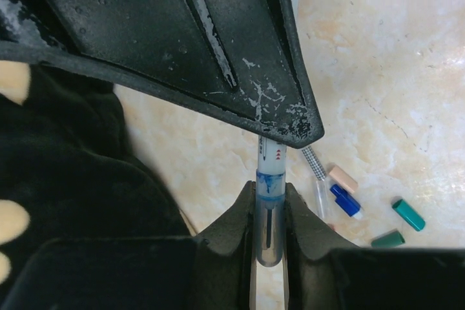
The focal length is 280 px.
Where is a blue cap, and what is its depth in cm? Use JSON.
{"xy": [349, 205], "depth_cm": 26.8}
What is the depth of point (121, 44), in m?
0.073
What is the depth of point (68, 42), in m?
0.066
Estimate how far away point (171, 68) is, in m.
0.079
